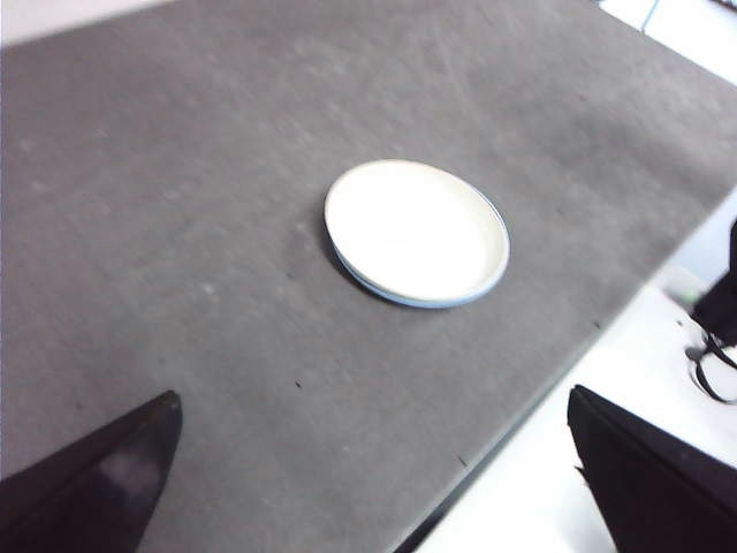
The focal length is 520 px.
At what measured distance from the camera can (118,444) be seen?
0.317 feet

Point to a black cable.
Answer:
[701, 375]

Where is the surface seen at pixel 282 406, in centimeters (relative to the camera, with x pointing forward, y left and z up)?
(46.2, 8.4, -11.4)

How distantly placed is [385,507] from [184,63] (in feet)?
2.082

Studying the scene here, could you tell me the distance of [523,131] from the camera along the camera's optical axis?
2.433 ft

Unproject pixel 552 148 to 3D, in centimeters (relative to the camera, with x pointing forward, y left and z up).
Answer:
(72.6, -24.2, 17.9)

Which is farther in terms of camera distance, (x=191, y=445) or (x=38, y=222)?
(x=38, y=222)

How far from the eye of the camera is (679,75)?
2.895 ft

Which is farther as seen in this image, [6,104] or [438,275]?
[6,104]

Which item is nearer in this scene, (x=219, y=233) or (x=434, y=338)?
(x=434, y=338)

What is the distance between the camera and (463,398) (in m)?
0.490

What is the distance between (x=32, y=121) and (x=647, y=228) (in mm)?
761

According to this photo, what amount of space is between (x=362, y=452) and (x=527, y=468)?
14.6 cm

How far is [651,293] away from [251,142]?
507 mm

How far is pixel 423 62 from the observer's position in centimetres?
81.0

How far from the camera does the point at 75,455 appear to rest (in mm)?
92

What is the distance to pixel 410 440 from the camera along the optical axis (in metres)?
0.459

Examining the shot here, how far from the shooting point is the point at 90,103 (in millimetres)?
660
